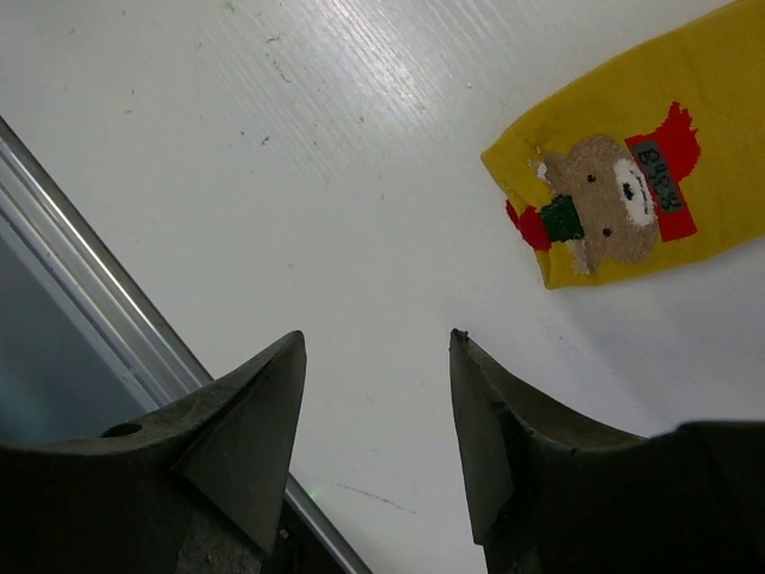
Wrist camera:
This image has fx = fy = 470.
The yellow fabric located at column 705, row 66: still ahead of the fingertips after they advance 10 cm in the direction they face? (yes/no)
no
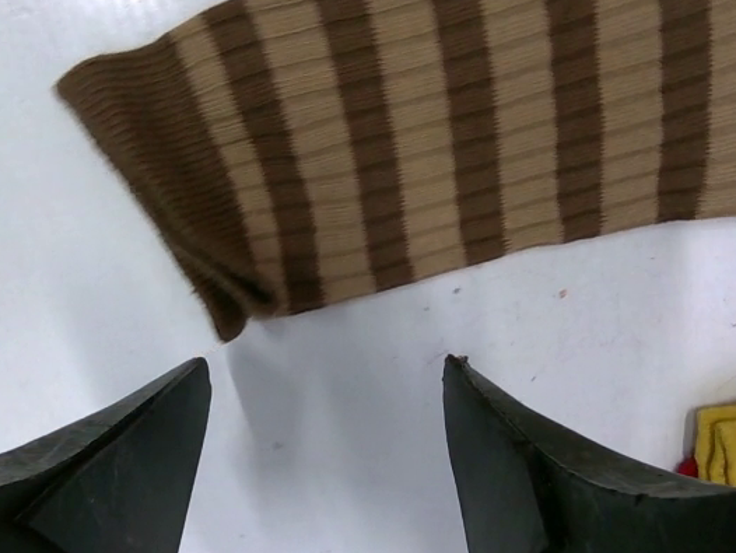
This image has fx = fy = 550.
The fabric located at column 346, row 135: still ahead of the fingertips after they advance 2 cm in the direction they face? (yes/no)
yes
